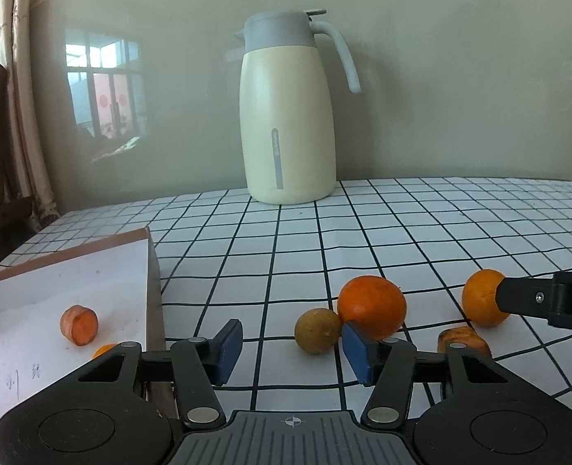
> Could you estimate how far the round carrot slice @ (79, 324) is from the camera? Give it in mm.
178 millimetres
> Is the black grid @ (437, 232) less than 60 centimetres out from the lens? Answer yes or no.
yes
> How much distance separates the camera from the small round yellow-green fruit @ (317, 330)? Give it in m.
0.166 metres
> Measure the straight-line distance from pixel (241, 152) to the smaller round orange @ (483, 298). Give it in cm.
45.6 centimetres
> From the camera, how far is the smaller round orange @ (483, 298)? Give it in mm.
162 millimetres
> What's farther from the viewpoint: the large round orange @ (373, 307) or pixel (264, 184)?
pixel (264, 184)
